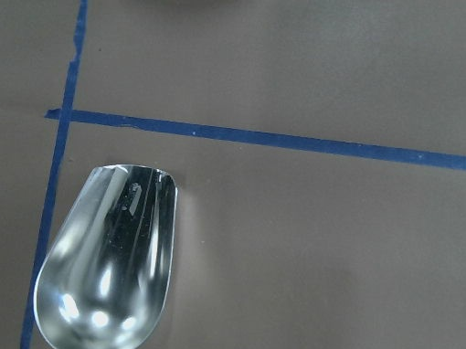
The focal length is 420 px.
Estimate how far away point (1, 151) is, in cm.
36.7
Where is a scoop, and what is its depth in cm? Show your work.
Position in the image: (102, 279)
Edge pixels: (39, 273), (155, 324)
Span in the image = √((155 − 39)² + (324 − 273)²) = 127 px
Physical span ≈ 9.4 cm
Depth = focal length × physical span / span in the image = 420 × 9.4 / 127 = 31.1 cm
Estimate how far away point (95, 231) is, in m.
0.318
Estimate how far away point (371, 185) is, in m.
0.312
